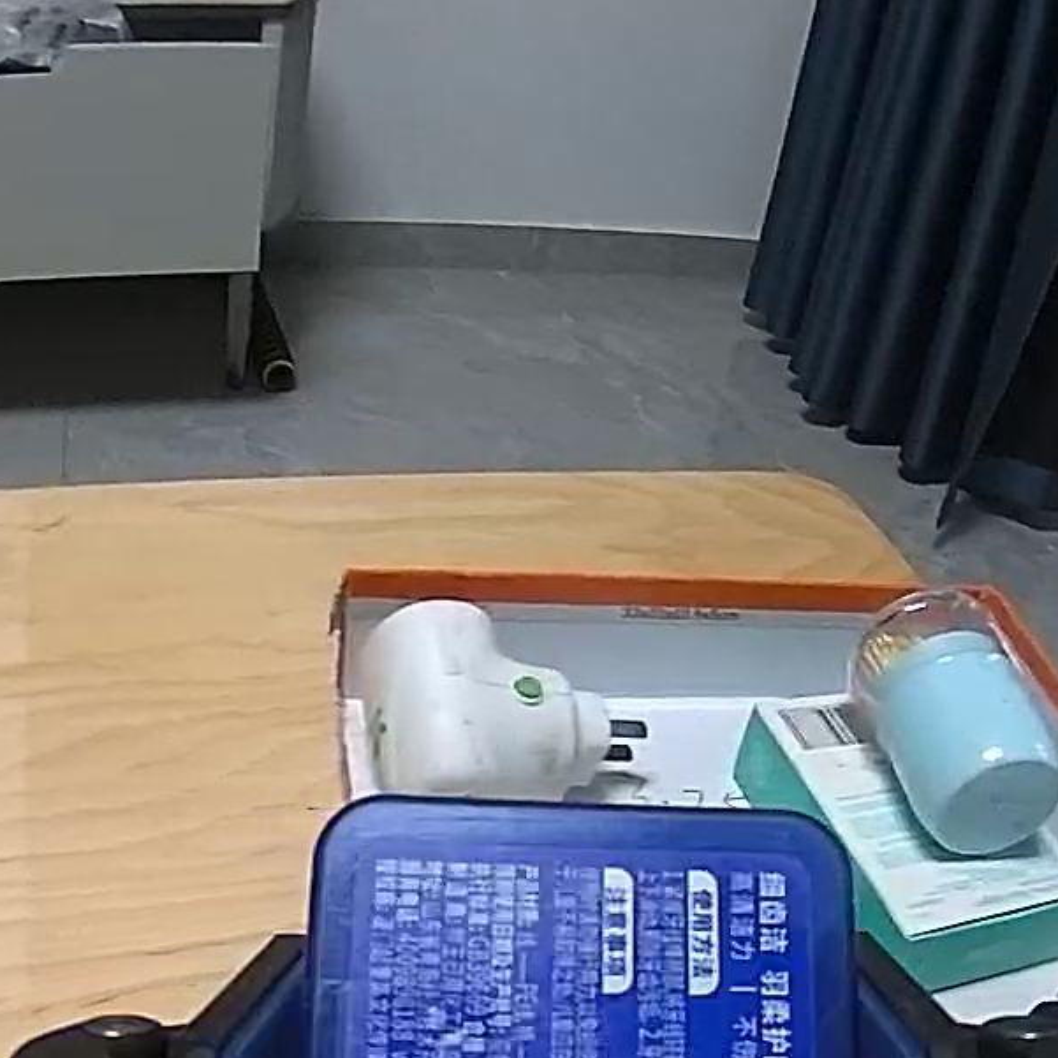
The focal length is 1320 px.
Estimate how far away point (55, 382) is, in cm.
137.0
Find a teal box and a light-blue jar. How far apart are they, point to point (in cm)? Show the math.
Teal box: pixel (956, 921), depth ≈ 33.2 cm
Light-blue jar: pixel (947, 706), depth ≈ 35.1 cm
Offset in the image plane ≈ 5.6 cm
Depth offset = 35.1 - 33.2 = 1.9 cm
Straight-line distance = √(offset in the image plane² + depth offset²) = √(5.6² + 1.9²) = 5.9 cm
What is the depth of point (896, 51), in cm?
136.1
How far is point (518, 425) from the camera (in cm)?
145.1
